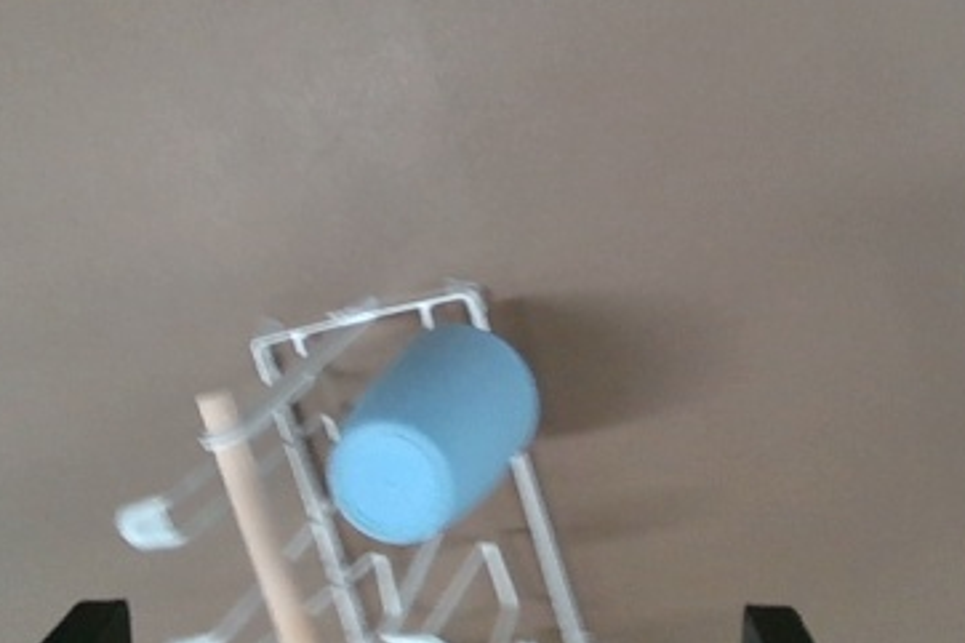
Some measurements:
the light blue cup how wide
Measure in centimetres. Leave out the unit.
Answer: 6.8
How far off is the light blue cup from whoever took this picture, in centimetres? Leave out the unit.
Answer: 40.5
